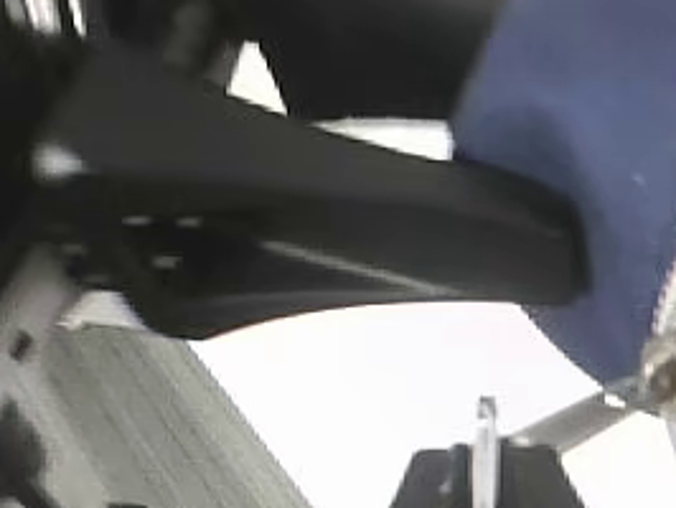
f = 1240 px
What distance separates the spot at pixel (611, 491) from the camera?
~0.450 meters
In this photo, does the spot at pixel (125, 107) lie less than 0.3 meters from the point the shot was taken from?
yes
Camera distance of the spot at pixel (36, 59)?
~0.200 meters
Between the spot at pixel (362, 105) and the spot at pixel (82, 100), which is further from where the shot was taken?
the spot at pixel (362, 105)
